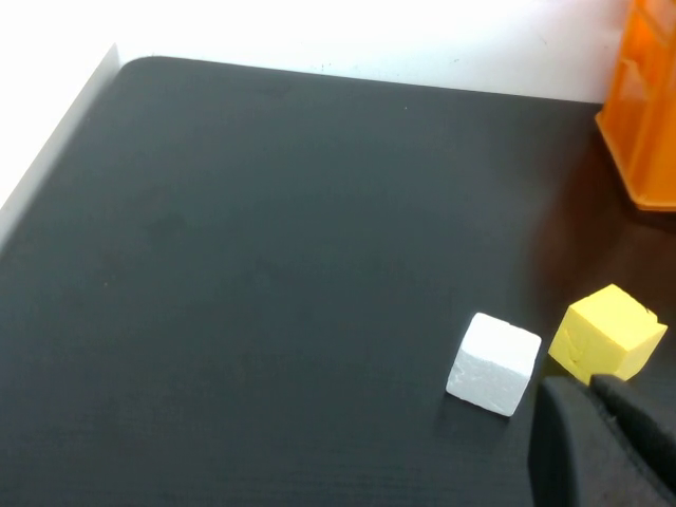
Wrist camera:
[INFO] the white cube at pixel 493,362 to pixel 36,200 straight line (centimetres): 32.3
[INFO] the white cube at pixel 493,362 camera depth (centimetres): 31.9
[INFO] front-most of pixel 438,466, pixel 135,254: pixel 438,466
